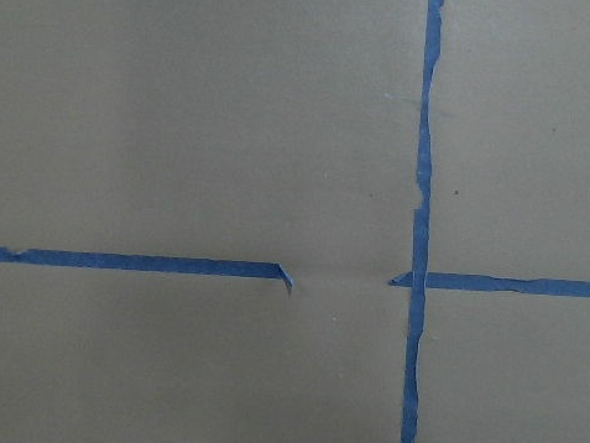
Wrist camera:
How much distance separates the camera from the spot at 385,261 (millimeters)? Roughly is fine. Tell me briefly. It's 368 millimetres away.
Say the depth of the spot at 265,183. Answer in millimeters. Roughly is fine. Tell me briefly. Roughly 378 millimetres from the viewpoint.
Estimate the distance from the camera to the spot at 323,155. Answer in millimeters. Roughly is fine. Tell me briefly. Estimated at 376 millimetres.
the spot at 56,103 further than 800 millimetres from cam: No
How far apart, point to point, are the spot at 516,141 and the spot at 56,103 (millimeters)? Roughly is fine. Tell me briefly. Best guess: 305 millimetres.
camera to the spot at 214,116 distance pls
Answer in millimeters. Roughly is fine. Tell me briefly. Roughly 384 millimetres from the viewpoint.
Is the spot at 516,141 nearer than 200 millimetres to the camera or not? No
